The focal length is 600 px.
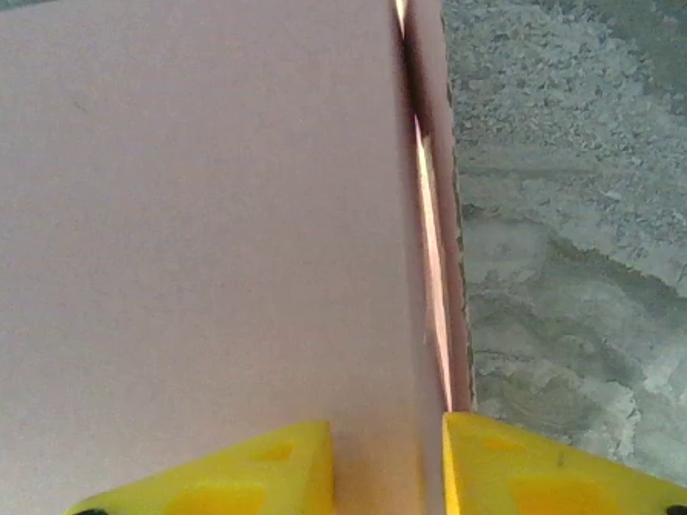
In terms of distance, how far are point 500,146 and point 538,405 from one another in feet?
0.205

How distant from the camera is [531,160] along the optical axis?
14.0 centimetres

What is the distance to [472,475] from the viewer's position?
0.238ft

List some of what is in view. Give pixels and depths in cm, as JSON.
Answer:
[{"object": "pink cardboard", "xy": [149, 203], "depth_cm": 11.4}]

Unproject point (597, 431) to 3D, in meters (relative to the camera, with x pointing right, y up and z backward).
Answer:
(0.059, -0.041, -0.139)

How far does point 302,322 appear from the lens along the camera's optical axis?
0.107 metres

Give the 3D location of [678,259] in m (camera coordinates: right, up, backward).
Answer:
(0.076, 0.000, -0.132)

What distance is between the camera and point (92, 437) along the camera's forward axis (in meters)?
0.116

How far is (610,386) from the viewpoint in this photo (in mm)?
138

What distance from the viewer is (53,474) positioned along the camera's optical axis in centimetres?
11.9

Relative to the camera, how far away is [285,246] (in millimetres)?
109

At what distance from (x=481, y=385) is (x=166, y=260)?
0.262 ft

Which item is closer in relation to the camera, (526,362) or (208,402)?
(208,402)

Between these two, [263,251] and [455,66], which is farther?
[455,66]

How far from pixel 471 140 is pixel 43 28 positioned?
9.6cm

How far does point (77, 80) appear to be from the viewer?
11.9 cm

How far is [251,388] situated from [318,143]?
45 mm
